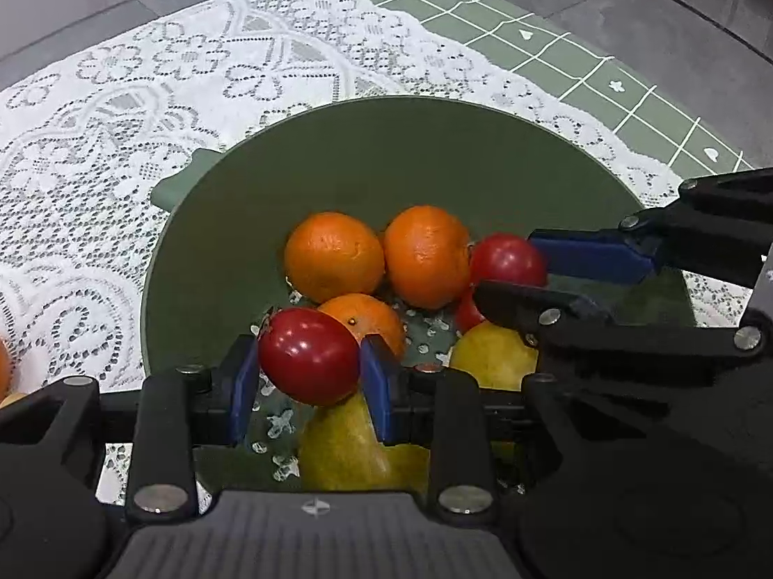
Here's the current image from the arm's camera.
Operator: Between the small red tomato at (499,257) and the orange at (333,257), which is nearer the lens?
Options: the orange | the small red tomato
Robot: the small red tomato
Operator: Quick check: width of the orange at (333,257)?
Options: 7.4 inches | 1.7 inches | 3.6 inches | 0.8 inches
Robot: 1.7 inches
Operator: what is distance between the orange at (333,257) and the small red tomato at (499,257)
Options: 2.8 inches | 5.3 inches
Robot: 2.8 inches
